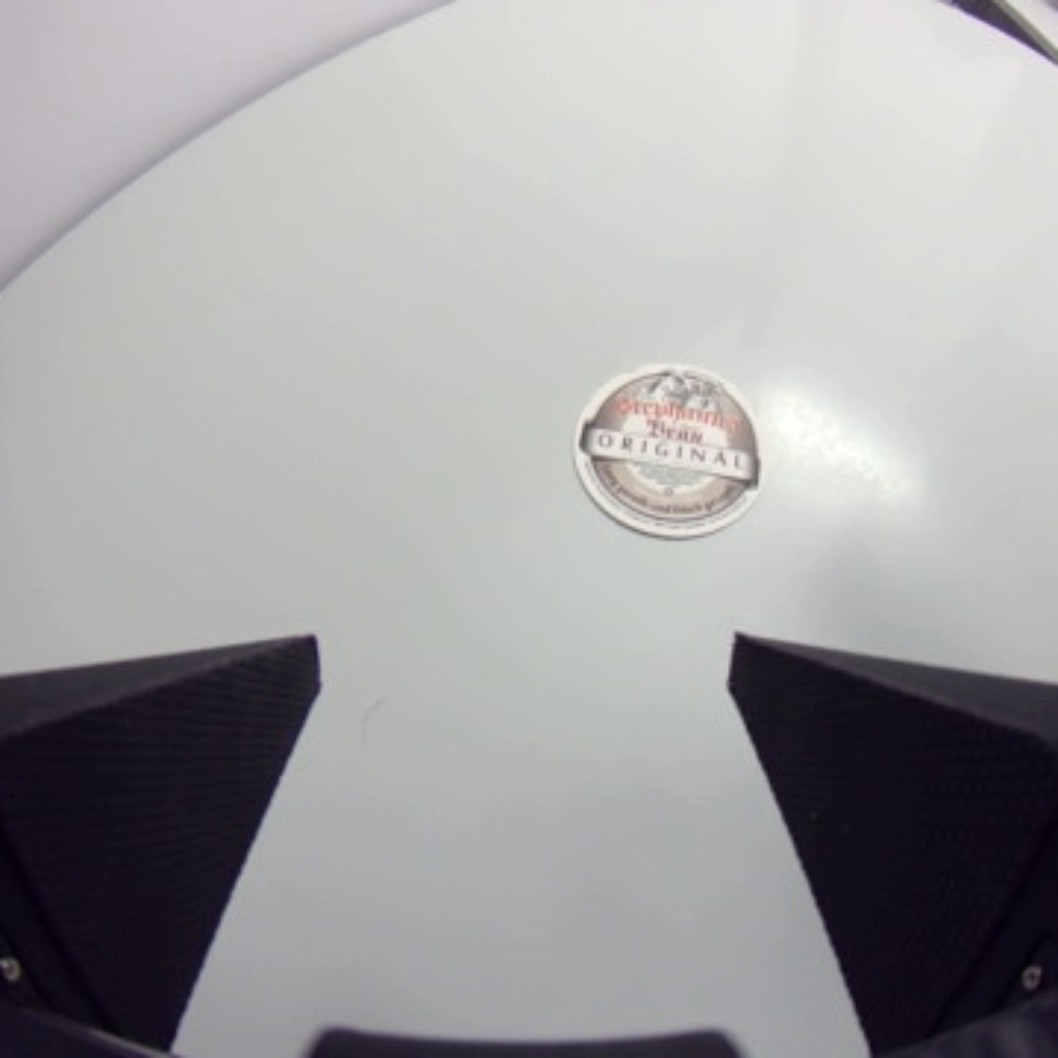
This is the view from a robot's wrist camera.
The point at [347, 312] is 0.0 centimetres above the tabletop.
